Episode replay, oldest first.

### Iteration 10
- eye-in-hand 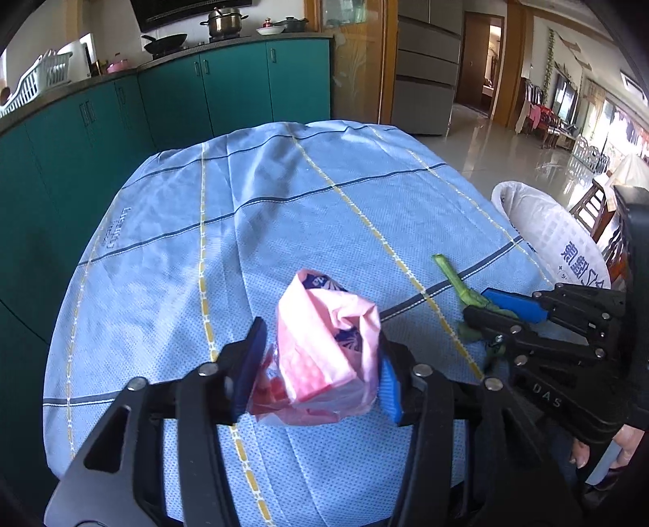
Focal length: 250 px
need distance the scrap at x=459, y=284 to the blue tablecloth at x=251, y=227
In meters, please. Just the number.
0.189
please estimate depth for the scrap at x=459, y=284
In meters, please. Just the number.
0.177
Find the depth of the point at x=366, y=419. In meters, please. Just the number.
0.120

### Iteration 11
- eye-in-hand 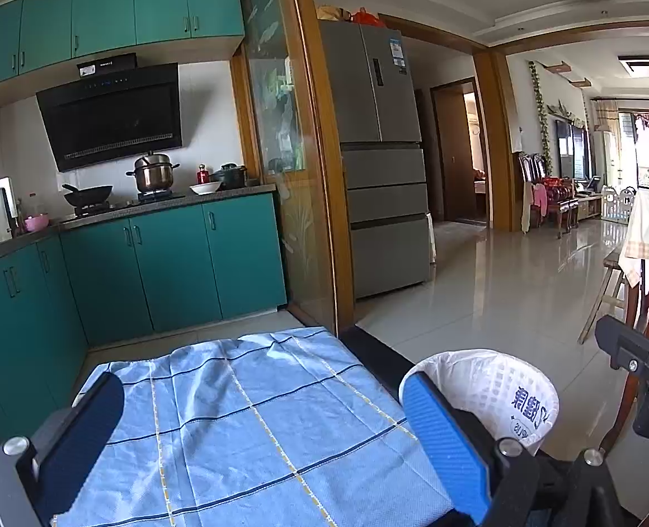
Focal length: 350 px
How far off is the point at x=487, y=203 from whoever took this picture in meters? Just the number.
4.249
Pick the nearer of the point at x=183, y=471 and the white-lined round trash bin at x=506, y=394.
point at x=183, y=471
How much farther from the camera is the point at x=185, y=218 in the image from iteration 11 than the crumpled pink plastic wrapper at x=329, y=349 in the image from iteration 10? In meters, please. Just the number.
1.682
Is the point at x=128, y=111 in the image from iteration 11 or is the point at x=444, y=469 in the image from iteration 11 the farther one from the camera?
point at x=128, y=111 in the image from iteration 11
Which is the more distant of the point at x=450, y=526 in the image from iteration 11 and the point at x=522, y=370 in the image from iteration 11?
point at x=522, y=370 in the image from iteration 11
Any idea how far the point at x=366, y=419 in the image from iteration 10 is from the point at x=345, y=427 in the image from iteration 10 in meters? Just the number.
0.013
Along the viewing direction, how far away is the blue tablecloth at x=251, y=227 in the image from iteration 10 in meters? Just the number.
0.227
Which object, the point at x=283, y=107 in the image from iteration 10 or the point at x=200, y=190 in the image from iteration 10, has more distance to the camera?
point at x=283, y=107 in the image from iteration 10
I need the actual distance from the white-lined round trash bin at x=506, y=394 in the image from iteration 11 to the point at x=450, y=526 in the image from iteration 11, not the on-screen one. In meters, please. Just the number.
0.357
